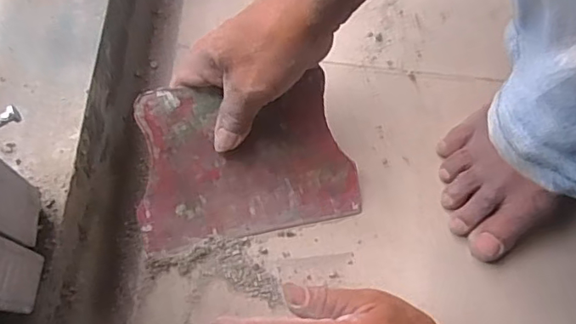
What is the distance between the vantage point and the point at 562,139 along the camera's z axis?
0.655ft

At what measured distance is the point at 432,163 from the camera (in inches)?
18.43

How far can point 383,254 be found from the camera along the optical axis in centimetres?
44.1

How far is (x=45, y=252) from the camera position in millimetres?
325

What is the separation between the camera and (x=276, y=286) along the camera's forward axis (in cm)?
42.2

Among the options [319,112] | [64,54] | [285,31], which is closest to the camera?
[285,31]

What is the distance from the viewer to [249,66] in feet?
1.14

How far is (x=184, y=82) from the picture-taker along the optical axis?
377 millimetres

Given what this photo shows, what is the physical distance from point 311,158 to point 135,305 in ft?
0.58

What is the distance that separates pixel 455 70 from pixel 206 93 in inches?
9.32

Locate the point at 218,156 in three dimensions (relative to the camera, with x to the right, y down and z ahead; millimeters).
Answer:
(-52, -4, 405)

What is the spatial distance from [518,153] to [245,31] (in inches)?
7.50

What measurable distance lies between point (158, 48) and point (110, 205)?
150 millimetres

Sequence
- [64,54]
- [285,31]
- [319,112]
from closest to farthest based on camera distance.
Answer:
[285,31] → [64,54] → [319,112]

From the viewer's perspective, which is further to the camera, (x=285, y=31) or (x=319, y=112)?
(x=319, y=112)

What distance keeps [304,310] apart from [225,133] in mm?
134

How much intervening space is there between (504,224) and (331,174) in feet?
0.45

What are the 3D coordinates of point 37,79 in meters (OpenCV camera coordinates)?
(-0.173, -0.057, 0.361)

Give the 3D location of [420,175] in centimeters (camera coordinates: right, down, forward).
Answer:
(11.0, 1.1, 46.6)

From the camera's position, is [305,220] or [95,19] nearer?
[95,19]

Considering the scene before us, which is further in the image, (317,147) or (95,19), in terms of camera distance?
(317,147)

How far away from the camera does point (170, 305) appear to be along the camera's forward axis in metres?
0.41

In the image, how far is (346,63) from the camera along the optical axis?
49.0cm
